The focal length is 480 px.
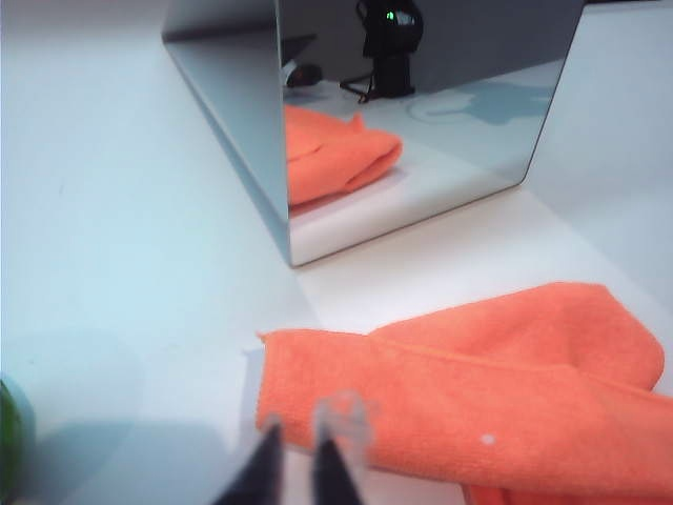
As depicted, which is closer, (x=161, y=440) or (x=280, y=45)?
(x=280, y=45)

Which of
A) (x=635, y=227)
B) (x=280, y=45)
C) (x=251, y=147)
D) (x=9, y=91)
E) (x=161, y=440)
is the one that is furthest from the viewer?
(x=635, y=227)

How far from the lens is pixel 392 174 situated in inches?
10.71

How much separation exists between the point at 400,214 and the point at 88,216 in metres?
0.184

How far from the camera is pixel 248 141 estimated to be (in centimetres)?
27.3

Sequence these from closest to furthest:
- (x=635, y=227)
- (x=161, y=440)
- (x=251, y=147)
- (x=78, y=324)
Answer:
(x=161, y=440)
(x=78, y=324)
(x=251, y=147)
(x=635, y=227)

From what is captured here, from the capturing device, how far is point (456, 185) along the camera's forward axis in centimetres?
31.5

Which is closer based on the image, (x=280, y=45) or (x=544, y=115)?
(x=280, y=45)

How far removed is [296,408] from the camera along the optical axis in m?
0.184

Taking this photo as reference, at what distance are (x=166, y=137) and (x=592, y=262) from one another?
0.994 ft

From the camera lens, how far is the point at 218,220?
0.957ft

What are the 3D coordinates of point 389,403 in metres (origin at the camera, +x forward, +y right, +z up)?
(0.193, 0.018, -0.060)

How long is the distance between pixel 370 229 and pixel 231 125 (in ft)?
0.358

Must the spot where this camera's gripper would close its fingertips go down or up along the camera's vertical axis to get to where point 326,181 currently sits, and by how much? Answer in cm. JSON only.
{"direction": "up", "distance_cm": 7.5}

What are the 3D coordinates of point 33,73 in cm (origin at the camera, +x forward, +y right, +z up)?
(32.6, -21.3, 12.3)

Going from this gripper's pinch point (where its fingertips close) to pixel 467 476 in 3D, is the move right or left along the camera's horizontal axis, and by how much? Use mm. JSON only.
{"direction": "right", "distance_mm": 57}

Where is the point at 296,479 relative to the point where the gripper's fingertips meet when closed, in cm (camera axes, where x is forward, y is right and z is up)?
(12.7, -1.4, -6.7)

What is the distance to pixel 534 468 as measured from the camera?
0.188 meters

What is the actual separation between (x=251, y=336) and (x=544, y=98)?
0.231 metres

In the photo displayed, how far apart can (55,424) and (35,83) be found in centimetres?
23.2

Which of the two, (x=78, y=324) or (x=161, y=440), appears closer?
(x=161, y=440)

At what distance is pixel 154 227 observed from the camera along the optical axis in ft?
0.918

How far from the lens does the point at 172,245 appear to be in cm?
27.6

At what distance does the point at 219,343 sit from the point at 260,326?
0.076ft

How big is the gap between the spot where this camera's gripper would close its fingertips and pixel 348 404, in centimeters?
9.6

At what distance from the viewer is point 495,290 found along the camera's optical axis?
304 mm

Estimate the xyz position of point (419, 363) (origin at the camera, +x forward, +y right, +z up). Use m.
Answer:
(0.212, 0.033, -0.049)
